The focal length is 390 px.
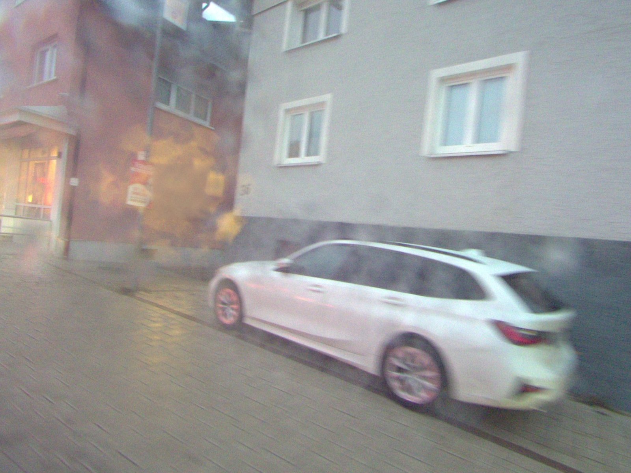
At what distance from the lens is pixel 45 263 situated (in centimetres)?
942

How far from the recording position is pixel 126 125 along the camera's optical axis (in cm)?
1197

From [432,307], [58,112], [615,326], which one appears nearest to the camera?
[432,307]

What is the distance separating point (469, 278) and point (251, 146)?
6.42 m

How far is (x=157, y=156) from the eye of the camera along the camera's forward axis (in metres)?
12.9

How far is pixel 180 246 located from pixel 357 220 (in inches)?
357

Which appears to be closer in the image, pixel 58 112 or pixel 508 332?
pixel 508 332

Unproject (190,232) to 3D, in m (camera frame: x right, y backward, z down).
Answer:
(-4.54, -14.15, -0.13)

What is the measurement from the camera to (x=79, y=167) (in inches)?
433

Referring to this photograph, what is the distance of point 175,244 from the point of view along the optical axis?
538 inches

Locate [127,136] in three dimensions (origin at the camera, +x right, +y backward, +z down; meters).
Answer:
(-5.77, -12.05, -2.96)

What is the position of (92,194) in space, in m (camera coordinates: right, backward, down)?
(-6.45, -11.32, -1.17)

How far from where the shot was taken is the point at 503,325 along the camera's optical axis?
10.3 feet

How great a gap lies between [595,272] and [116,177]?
12029mm

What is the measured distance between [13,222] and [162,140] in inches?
206

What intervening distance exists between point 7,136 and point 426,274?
12610 mm

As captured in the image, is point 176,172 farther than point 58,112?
Yes

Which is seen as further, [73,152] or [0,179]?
[0,179]

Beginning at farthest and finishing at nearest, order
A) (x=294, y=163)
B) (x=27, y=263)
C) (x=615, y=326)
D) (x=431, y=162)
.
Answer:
1. (x=27, y=263)
2. (x=294, y=163)
3. (x=431, y=162)
4. (x=615, y=326)

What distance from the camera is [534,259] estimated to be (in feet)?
15.9

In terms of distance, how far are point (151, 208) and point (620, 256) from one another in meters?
7.47

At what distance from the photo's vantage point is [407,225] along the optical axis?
6.09 meters

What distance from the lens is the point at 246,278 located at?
16.9 feet
